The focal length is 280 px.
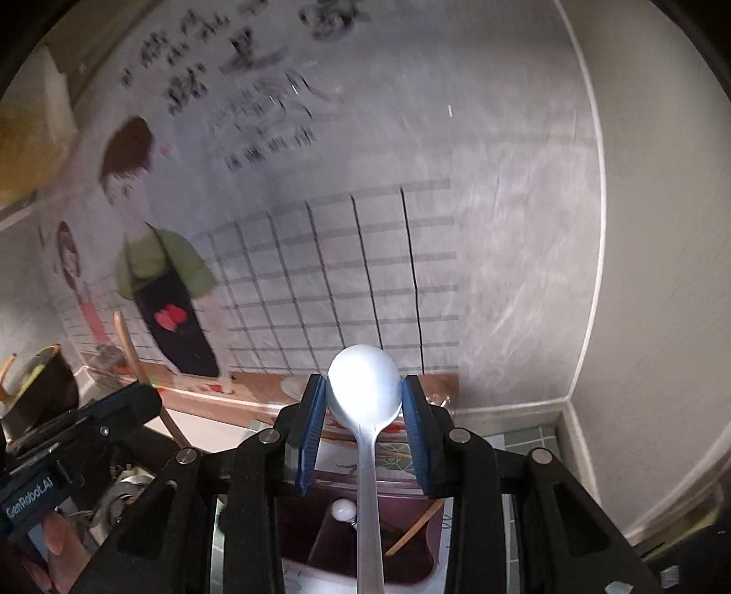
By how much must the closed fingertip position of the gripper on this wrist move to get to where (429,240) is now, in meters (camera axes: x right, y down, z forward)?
(0.053, -0.095, 0.097)

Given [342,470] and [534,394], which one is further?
[342,470]

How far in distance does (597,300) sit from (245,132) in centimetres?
37.5

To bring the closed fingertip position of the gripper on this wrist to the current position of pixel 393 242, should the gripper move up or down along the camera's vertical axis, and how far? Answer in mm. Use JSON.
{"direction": "up", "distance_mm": 94}

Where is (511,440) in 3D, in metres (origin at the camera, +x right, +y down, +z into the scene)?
(0.183, 0.162, 0.288)

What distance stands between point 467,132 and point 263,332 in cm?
29.4

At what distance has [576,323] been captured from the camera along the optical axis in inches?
9.02

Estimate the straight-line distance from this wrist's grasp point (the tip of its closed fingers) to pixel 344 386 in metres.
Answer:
0.012

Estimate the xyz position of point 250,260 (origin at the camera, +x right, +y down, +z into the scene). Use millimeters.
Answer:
(-118, -52, 272)

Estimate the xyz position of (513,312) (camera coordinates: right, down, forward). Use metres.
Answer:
(0.141, 0.002, 0.241)

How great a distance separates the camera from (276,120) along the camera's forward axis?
0.642ft

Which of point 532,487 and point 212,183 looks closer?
point 532,487

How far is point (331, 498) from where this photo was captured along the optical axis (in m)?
0.208

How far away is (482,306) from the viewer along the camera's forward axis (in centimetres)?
24.5

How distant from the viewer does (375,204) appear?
22.1 centimetres

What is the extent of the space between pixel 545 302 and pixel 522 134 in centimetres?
15.4

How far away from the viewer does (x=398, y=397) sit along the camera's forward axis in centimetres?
12.5

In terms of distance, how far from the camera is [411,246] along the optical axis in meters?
0.232

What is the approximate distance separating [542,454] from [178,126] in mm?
383

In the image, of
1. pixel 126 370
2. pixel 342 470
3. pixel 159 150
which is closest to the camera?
pixel 159 150

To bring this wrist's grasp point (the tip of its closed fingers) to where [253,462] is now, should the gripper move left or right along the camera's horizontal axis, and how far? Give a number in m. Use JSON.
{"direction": "left", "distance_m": 0.033}

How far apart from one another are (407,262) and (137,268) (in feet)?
1.278

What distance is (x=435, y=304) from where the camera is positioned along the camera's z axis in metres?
0.255

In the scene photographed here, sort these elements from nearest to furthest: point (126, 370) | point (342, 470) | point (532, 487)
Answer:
point (532, 487) → point (342, 470) → point (126, 370)

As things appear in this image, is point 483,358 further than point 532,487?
Yes

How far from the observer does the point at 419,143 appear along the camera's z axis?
0.617 ft

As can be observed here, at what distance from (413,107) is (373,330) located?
0.210 metres
